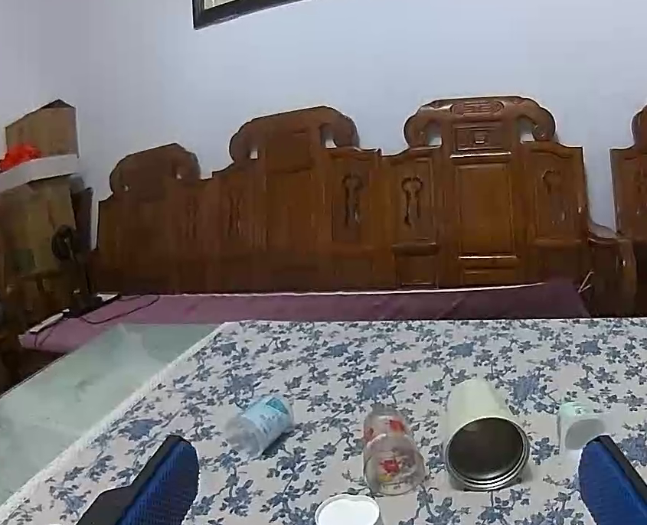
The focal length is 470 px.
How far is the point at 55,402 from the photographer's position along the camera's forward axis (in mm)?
798

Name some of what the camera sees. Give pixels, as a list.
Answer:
- glass tumbler (392, 450)

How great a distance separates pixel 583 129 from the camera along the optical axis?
1.410 metres

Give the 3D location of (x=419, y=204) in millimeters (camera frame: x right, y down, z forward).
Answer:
(328, -204, 1609)

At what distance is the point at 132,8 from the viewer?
1.961m

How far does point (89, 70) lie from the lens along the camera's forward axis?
2.126 meters

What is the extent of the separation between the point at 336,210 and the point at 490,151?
588 millimetres

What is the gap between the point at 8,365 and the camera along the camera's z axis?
5.892 feet

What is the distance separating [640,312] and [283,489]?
97.7 cm

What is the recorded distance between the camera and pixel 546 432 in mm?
518

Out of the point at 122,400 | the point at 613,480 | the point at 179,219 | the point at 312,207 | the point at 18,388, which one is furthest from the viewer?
the point at 179,219

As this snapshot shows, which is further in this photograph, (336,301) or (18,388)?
(336,301)

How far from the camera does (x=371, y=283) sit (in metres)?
1.665

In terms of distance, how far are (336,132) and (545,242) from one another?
84.8 centimetres

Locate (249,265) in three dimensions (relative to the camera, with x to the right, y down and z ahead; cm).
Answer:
(-29.0, 1.1, 184.6)

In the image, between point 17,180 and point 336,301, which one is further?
point 17,180

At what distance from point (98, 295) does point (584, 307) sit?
2.058 metres

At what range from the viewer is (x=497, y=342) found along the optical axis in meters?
0.804
